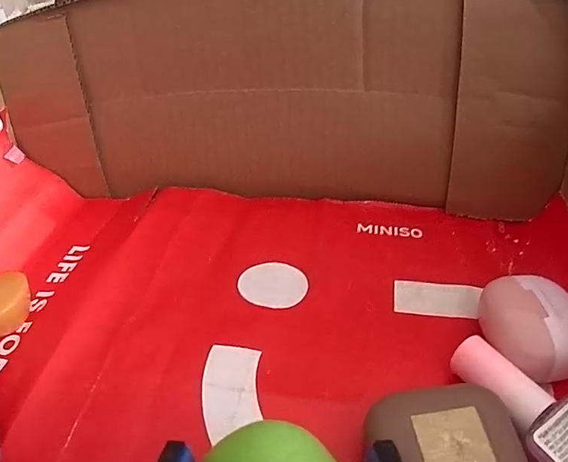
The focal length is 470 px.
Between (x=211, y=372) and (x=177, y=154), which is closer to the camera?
(x=211, y=372)

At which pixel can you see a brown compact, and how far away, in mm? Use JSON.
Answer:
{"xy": [451, 453], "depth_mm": 116}

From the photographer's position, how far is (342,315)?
0.195m

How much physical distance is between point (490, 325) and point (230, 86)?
0.578 ft

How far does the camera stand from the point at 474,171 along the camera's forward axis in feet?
0.785

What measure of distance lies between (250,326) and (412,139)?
13.2cm

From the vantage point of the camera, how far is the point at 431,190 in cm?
25.2

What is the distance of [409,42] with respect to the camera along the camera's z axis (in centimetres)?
21.3

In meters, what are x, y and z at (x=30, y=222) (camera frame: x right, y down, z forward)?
(-0.155, -0.012, 0.258)

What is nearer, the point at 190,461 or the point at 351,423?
the point at 190,461

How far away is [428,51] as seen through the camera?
21.3 cm

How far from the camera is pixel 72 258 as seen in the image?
24.3 cm

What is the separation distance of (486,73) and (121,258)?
0.676 feet

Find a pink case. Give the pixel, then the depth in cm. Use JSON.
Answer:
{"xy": [535, 335], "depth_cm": 15.0}

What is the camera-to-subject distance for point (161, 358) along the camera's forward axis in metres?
0.173

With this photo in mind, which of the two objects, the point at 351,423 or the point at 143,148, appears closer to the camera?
the point at 351,423

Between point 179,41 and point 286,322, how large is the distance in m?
0.160

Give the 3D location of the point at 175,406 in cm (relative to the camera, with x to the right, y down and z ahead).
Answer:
(-3.9, 6.2, 15.4)

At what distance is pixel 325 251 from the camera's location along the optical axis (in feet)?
0.763
